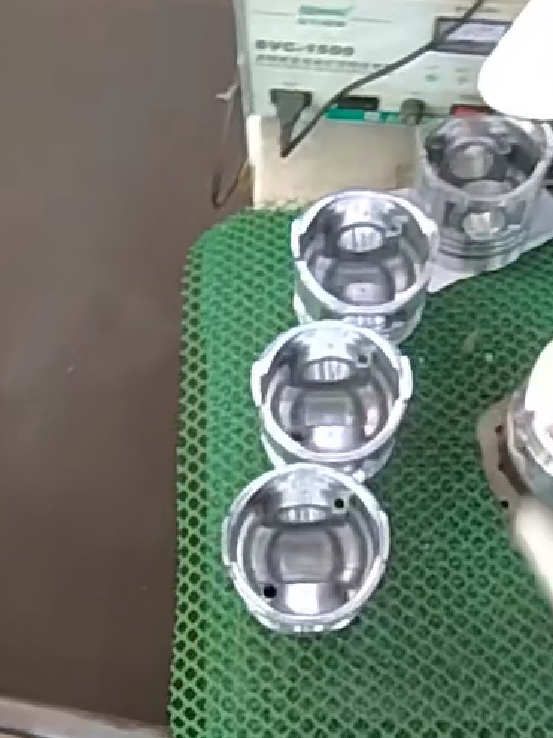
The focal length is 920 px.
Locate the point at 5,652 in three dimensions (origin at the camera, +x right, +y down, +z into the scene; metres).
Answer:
(-0.366, 0.382, 1.256)

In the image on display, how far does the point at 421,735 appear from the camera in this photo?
0.547 meters

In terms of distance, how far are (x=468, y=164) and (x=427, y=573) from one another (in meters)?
0.293

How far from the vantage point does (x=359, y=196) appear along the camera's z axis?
594 millimetres

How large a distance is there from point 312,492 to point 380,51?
0.316 meters

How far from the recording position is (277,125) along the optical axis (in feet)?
2.284

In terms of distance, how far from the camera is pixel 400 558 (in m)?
0.582

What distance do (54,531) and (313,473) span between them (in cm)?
90.4

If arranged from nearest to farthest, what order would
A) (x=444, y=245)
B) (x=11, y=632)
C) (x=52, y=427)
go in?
(x=444, y=245)
(x=11, y=632)
(x=52, y=427)

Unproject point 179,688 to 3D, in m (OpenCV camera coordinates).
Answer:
(-0.059, 0.194, 0.565)

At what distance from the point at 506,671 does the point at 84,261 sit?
1.124m

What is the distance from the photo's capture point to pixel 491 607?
57.1cm

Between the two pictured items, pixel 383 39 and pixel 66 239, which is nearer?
pixel 383 39

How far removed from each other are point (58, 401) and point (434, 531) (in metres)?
0.945

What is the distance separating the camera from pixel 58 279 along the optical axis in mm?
1508

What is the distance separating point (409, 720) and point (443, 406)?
197 mm

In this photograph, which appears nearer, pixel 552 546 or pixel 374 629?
pixel 552 546

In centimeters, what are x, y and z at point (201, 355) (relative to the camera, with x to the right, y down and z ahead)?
(-5.2, -1.0, 64.0)

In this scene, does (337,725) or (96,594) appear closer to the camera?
(337,725)

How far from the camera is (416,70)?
2.142 ft

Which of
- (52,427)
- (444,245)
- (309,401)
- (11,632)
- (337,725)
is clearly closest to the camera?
(337,725)

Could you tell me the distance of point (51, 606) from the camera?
4.257 ft

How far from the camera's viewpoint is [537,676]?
1.829 ft
